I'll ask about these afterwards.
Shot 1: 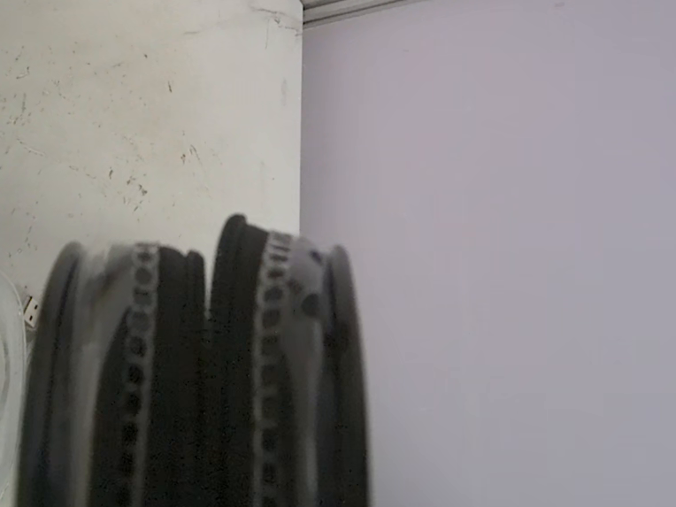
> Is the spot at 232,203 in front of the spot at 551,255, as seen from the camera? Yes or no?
Yes.
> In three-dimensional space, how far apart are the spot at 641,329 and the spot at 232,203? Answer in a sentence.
In the real scene, the spot at 641,329 and the spot at 232,203 are separated by 40.0 centimetres, point to point.
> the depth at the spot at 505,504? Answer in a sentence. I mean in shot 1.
Along the camera's viewing axis, the spot at 505,504 is 67.7 centimetres out.
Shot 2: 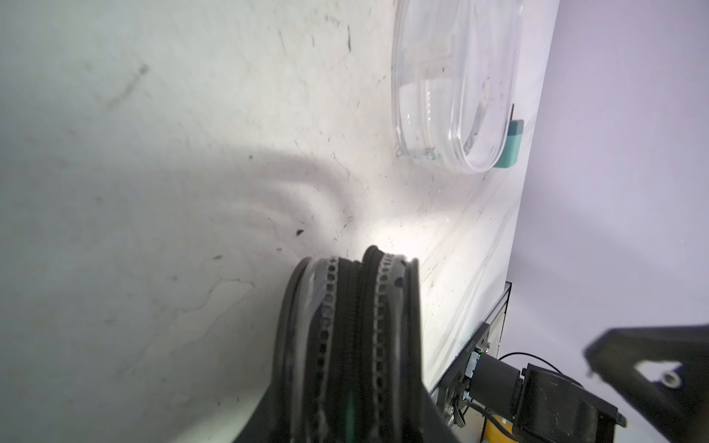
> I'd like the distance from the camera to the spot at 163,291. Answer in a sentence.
The camera is separated from the spot at 163,291 by 7.1 centimetres.
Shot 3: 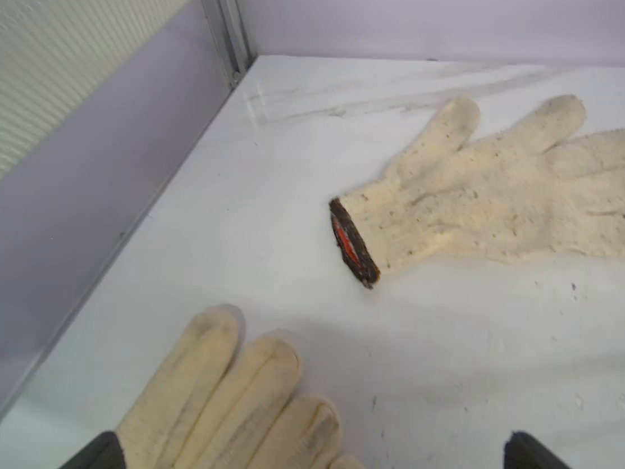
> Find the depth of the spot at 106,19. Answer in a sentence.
From where the picture was taken, the spot at 106,19 is about 14.0 centimetres away.
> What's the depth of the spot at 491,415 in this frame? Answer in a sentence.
The distance from the camera to the spot at 491,415 is 17.9 centimetres.
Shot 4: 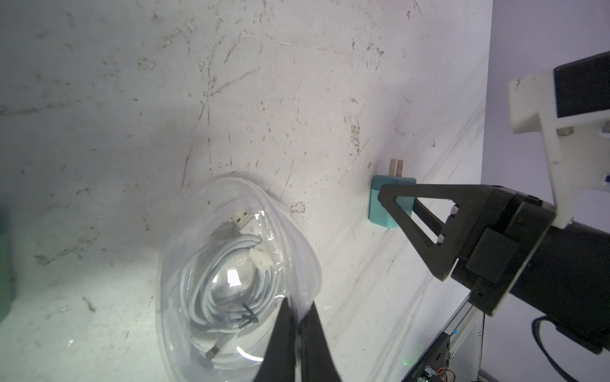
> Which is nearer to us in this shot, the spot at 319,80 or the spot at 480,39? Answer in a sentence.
Out of the spot at 319,80 and the spot at 480,39, closest to the camera is the spot at 319,80.
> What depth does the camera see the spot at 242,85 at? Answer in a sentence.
The spot at 242,85 sits 13.5 centimetres from the camera.
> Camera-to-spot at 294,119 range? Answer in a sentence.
The estimated depth of the spot at 294,119 from the camera is 15.9 centimetres.
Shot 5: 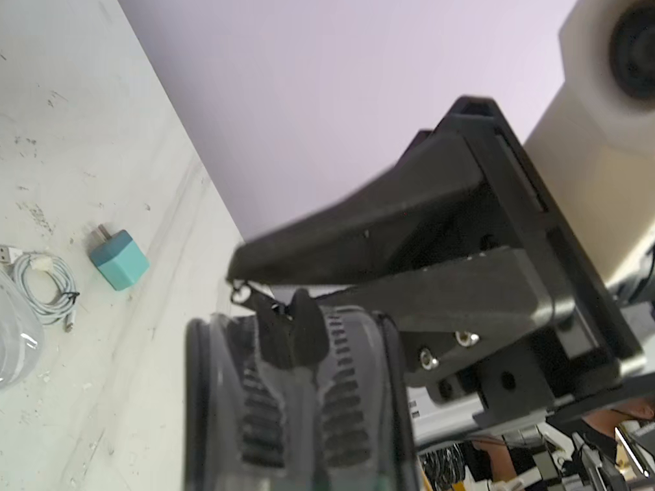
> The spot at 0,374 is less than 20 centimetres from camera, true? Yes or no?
No.
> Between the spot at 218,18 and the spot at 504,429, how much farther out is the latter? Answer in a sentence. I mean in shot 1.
With the spot at 218,18 set to zero depth, the spot at 504,429 sits at 15.7 centimetres.
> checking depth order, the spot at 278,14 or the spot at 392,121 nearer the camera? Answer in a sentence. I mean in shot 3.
Depth-wise, of the spot at 278,14 and the spot at 392,121, the nearer is the spot at 392,121.
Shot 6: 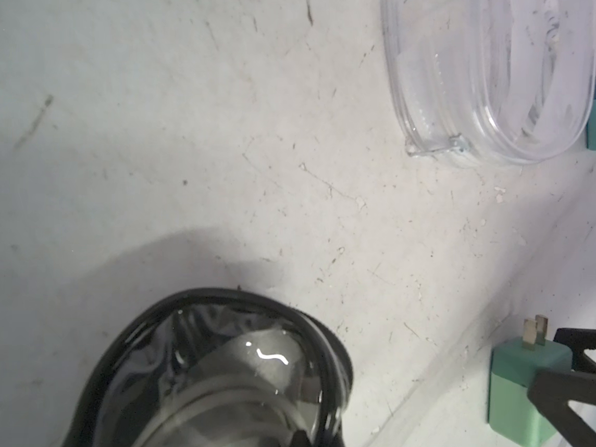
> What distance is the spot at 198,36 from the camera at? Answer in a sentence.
The distance between the lens and the spot at 198,36 is 10.0 centimetres.
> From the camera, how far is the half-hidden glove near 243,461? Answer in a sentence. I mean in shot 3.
From the lens, the half-hidden glove near 243,461 is about 17.8 centimetres away.
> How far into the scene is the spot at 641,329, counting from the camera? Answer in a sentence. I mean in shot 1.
Along the camera's viewing axis, the spot at 641,329 is 66.1 centimetres out.
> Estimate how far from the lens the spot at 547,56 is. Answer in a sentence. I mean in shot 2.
From where the picture was taken, the spot at 547,56 is about 46.8 centimetres away.
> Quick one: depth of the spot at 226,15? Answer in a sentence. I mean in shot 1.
The depth at the spot at 226,15 is 54.3 centimetres.
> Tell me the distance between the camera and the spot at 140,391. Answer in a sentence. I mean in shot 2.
The spot at 140,391 appears at a camera distance of 7.2 centimetres.
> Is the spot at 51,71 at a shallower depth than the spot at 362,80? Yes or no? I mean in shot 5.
Yes.
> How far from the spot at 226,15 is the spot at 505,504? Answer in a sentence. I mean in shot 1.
Taking depth into account, the spot at 505,504 and the spot at 226,15 are 52.0 centimetres apart.
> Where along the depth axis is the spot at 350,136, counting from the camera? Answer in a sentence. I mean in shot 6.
The image puts the spot at 350,136 at a depth of 12.7 centimetres.
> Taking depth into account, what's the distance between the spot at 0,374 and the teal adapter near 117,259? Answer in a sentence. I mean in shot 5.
The teal adapter near 117,259 lies at a distance from the spot at 0,374 of about 14.4 centimetres.
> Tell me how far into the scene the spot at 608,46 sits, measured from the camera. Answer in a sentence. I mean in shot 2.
The camera is separated from the spot at 608,46 by 46.8 centimetres.
